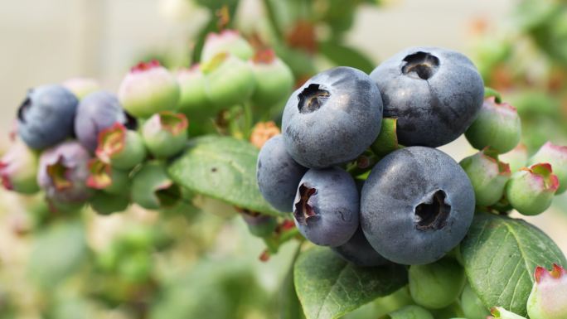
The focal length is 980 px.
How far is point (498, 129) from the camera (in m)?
0.145
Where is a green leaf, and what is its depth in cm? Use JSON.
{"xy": [221, 171], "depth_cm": 16.0}
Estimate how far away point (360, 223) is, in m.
0.136
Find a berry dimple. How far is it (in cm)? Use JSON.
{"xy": [304, 205], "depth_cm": 13.6}
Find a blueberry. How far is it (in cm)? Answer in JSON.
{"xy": [416, 205], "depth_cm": 13.1}
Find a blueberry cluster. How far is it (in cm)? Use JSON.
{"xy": [132, 127], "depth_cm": 16.7}
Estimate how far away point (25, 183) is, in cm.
17.2
